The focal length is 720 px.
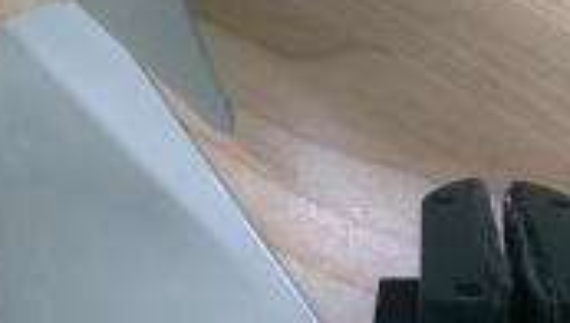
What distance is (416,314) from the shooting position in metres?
0.08

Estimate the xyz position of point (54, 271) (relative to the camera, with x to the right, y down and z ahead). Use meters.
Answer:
(-0.035, 0.018, 0.121)

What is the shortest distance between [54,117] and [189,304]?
0.05 m

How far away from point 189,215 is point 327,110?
31 mm

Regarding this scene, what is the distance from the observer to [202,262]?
11.8cm

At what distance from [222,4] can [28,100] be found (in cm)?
4.0

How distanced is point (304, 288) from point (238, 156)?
0.093 feet

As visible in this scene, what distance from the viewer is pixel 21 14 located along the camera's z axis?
0.511 ft

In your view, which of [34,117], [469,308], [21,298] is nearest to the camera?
[469,308]

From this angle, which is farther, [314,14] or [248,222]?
[314,14]

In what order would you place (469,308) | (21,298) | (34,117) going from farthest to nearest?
(34,117)
(21,298)
(469,308)

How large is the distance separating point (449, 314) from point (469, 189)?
0.088 ft

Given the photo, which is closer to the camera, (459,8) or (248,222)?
(248,222)

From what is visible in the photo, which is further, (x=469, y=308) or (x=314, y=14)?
(x=314, y=14)

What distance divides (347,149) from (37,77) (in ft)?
0.20

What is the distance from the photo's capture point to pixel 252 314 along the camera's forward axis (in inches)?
4.40

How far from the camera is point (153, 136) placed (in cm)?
13.4

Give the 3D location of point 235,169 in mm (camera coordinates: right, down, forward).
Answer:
(-8, 2, 128)

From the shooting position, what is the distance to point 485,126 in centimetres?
12.6

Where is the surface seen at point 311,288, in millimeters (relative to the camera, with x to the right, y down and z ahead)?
(4, 20, 113)

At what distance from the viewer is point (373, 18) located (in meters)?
0.14

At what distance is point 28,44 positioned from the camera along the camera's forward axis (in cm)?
15.1

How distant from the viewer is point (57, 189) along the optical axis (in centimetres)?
13.0
